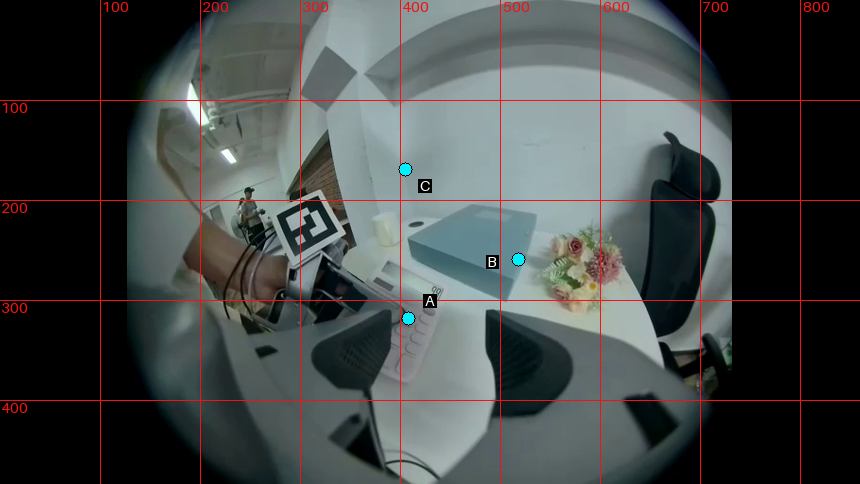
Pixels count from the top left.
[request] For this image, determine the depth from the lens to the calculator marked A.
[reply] 17 cm
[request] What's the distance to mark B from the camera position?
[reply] 23 cm
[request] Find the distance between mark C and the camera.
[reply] 68 cm
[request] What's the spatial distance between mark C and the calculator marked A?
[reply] 70 cm
